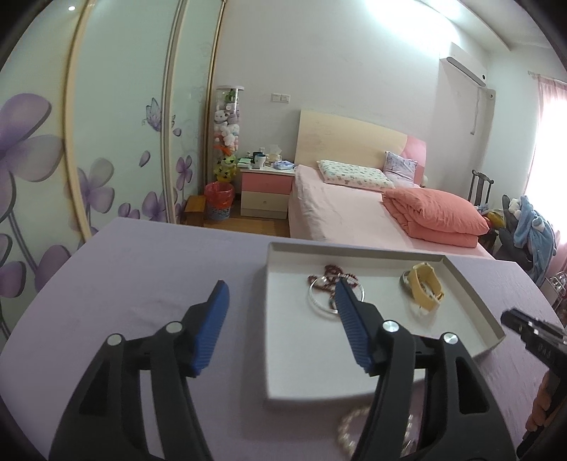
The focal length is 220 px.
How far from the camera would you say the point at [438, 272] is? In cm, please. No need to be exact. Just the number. 32
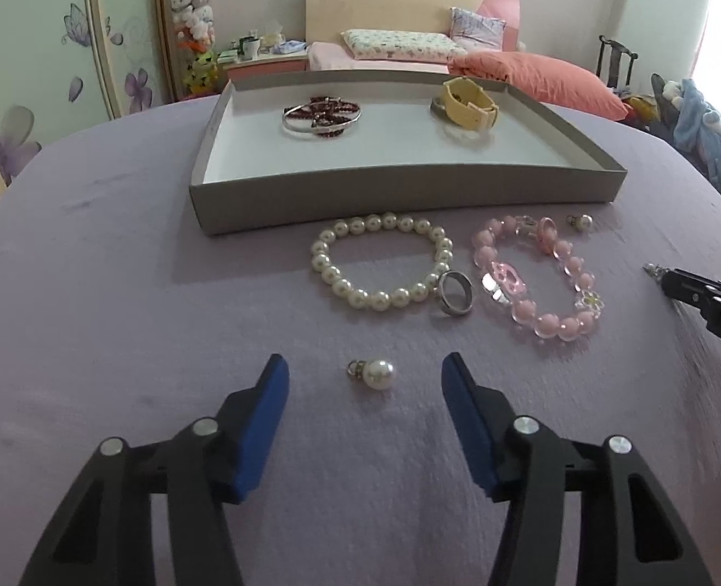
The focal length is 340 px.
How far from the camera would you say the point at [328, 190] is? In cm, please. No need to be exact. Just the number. 17
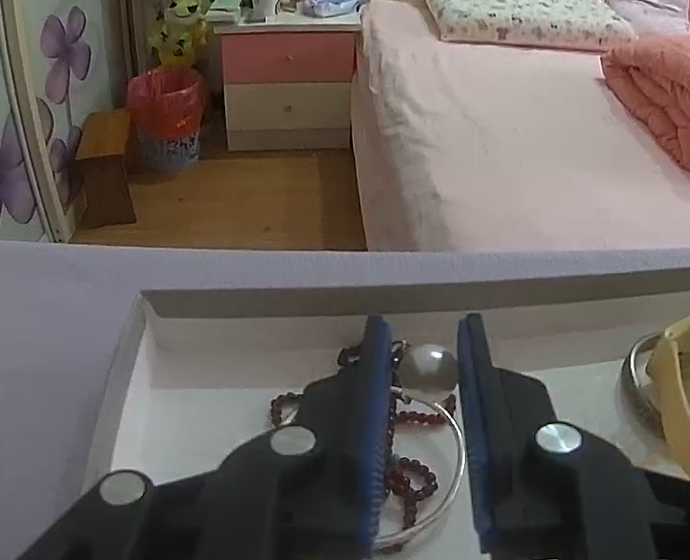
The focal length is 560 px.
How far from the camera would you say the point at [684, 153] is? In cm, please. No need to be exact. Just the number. 101
